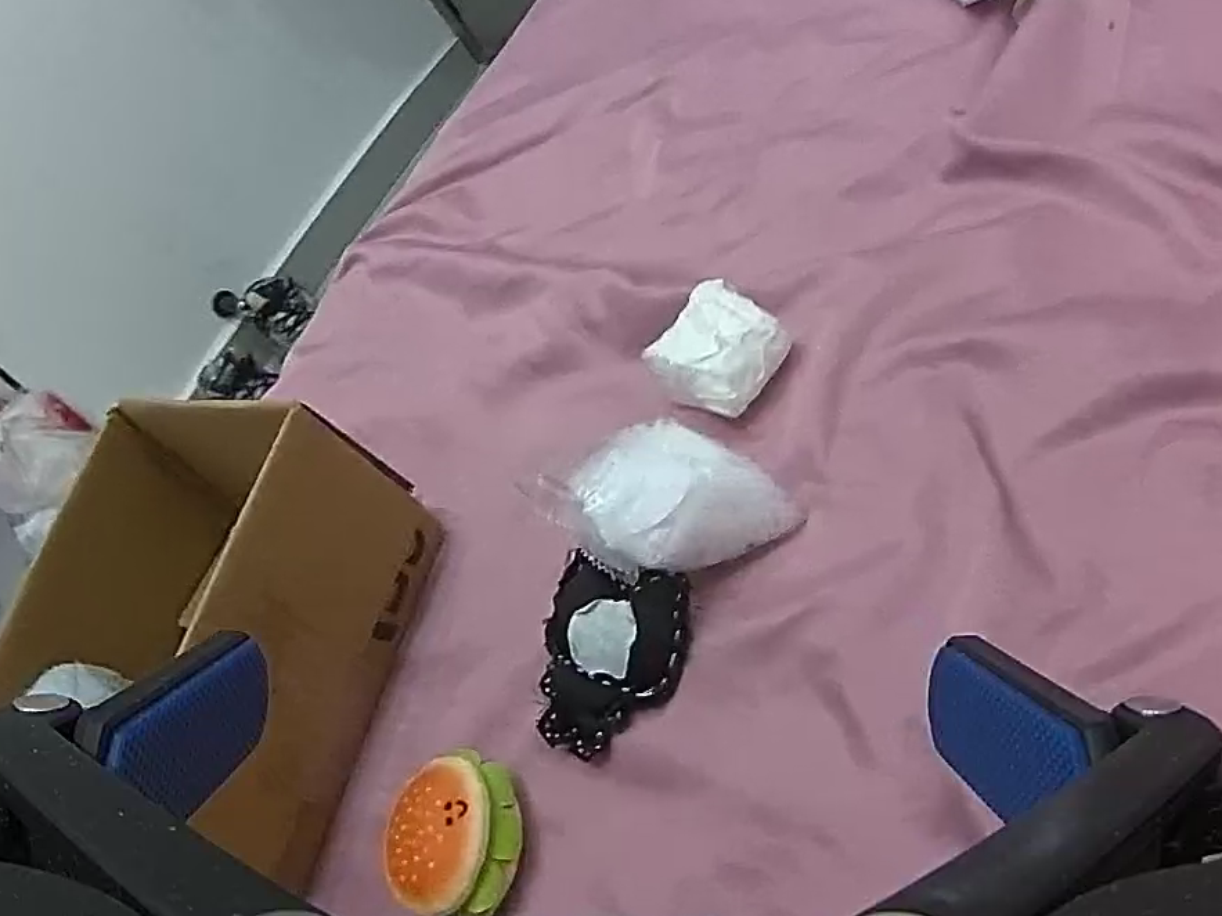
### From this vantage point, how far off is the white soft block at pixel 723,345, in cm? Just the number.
36.3

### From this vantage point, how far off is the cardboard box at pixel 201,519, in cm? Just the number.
49.1

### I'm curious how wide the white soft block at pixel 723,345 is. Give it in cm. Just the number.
4.1

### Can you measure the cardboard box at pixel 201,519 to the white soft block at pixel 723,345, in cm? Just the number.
28.6

